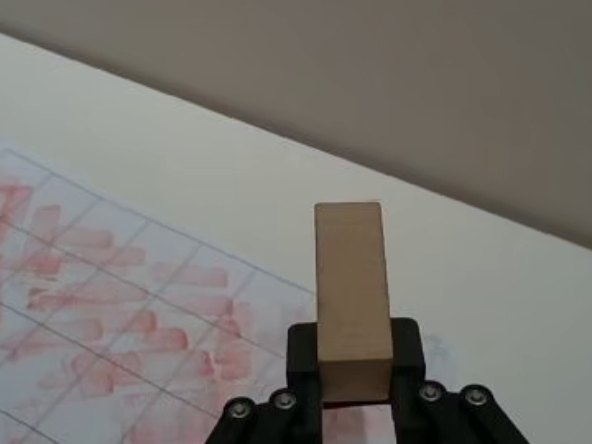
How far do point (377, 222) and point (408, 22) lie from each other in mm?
192

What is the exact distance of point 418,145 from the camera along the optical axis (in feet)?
1.256

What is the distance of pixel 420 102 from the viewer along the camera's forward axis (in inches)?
14.30

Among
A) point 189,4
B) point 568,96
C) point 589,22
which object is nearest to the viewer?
point 589,22

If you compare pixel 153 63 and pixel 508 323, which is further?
pixel 153 63

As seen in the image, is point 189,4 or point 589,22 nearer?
point 589,22

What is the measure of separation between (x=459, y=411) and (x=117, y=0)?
0.362 metres

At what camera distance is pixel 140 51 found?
1.433 feet

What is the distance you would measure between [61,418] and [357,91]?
0.230m

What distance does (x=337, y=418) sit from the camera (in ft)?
0.935

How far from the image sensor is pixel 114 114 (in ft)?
1.338

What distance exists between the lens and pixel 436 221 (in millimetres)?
362

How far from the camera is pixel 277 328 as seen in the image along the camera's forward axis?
313mm

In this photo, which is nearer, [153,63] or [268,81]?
[268,81]

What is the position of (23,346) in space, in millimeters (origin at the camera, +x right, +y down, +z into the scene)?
(-119, 54, 296)

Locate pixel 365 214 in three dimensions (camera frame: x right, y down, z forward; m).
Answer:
(0.019, -0.002, 0.179)

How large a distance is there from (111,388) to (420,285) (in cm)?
15.5

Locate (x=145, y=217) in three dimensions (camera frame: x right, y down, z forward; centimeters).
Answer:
(-8.0, -0.3, 35.4)

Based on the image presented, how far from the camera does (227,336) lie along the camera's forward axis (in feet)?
1.012

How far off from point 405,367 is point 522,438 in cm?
3.2

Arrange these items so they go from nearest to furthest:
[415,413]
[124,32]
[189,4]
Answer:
[415,413] → [189,4] → [124,32]

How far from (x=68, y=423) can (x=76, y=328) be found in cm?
4.6

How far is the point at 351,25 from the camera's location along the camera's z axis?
0.350 metres
